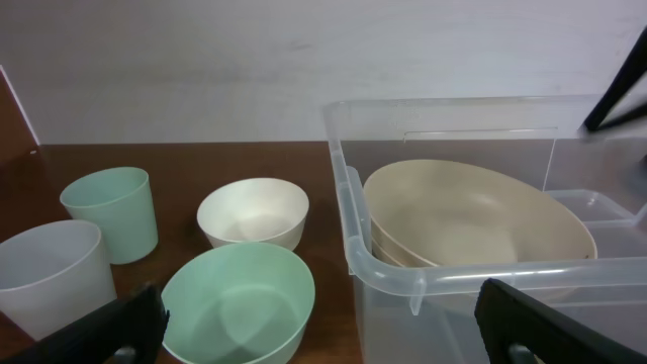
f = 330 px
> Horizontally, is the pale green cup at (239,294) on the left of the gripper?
Yes.
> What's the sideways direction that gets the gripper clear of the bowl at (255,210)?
right
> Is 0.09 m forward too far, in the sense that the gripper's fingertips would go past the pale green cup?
No.
